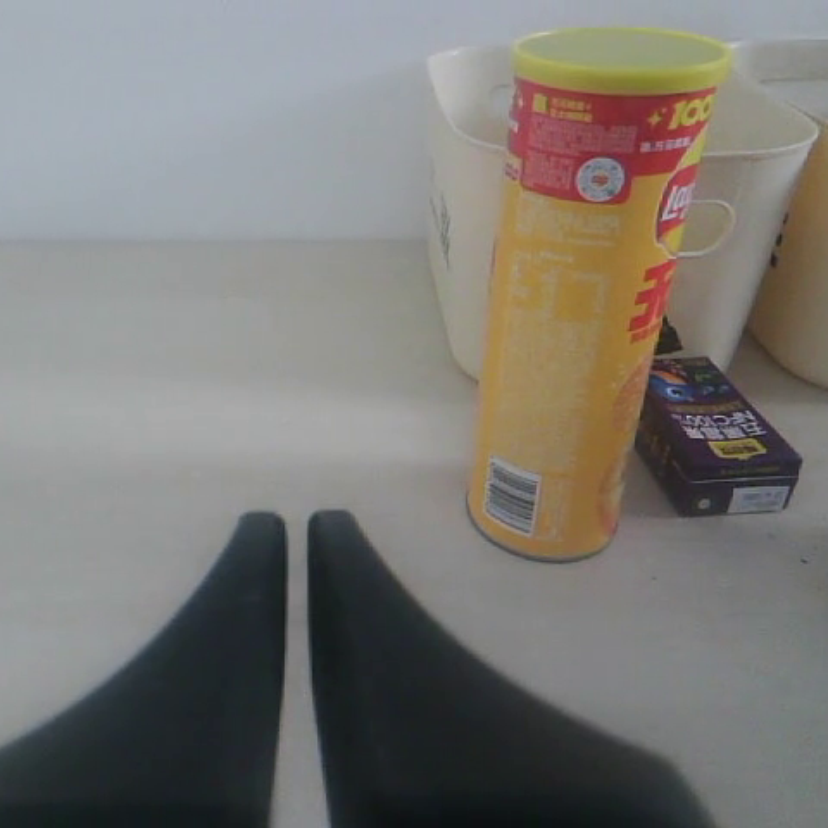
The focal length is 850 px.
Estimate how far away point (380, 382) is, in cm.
49.5
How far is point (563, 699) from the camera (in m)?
0.309
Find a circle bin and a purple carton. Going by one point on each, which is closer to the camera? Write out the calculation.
Circle bin: pixel (804, 314), depth ≈ 46.2 cm
Purple carton: pixel (720, 461), depth ≈ 36.9 cm
Comparison: 36.9 < 46.2
Closer: purple carton
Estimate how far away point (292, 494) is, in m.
0.411
